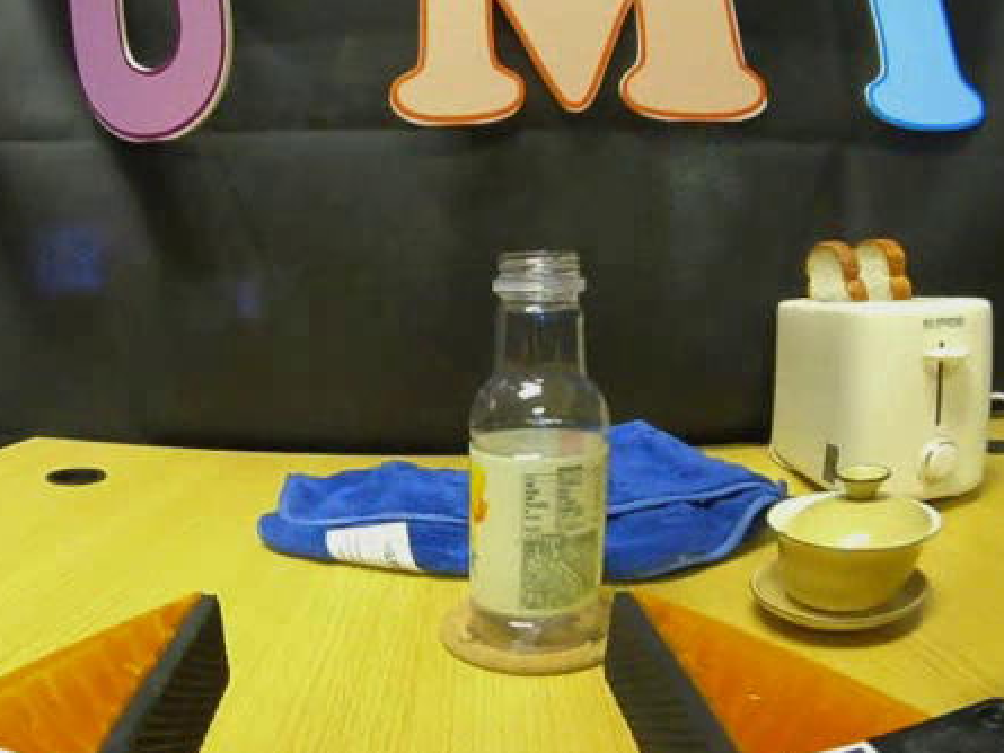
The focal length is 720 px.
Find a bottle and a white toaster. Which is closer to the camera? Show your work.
Bottle: pixel (542, 409), depth: about 30.7 cm
White toaster: pixel (883, 364), depth: about 42.1 cm
Comparison: 30.7 < 42.1
Closer: bottle
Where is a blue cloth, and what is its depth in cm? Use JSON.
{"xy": [373, 515], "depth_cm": 45.7}
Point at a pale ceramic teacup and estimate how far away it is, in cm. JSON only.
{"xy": [853, 533], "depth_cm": 29.2}
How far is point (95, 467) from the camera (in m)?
0.660
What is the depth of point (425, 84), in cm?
63.4
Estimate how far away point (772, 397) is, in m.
0.636
